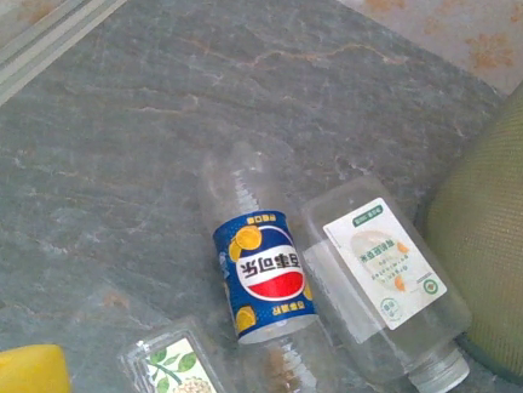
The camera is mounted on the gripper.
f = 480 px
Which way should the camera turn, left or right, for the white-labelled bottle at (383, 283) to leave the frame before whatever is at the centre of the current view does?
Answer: Left.
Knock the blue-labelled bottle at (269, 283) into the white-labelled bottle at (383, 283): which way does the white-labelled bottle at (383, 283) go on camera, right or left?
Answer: Right.
